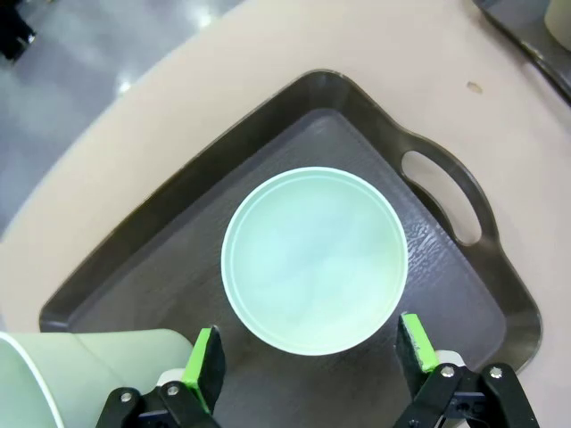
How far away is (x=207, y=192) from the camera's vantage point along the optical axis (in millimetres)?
270

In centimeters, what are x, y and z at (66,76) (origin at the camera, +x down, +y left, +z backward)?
(-93.6, 143.7, -163.3)

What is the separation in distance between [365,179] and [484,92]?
14.6 cm

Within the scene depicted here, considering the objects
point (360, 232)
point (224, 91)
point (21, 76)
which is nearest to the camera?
point (360, 232)

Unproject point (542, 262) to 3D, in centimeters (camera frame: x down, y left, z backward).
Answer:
(3.6, -21.2, -20.7)

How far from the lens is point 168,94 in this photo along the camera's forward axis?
0.994ft

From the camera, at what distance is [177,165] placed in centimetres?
28.4

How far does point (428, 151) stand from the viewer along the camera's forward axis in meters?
0.212

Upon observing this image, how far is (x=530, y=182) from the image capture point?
220 millimetres

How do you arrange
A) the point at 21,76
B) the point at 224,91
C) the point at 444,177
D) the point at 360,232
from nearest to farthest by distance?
the point at 360,232
the point at 444,177
the point at 224,91
the point at 21,76

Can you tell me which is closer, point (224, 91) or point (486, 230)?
point (486, 230)

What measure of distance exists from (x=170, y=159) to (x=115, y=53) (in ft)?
6.002

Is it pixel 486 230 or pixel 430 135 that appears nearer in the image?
pixel 486 230

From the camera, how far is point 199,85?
0.974ft

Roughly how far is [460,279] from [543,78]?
0.743 feet

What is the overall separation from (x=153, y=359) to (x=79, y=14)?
275.2 centimetres

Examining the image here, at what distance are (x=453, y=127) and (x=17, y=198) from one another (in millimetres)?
2279

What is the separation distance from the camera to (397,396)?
0.690 feet

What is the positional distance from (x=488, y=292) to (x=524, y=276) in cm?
3.8

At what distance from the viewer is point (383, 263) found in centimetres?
18.8

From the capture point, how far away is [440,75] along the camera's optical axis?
0.251 m

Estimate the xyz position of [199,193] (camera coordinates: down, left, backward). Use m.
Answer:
(-0.022, 0.073, -0.268)

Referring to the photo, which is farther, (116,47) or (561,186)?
(116,47)
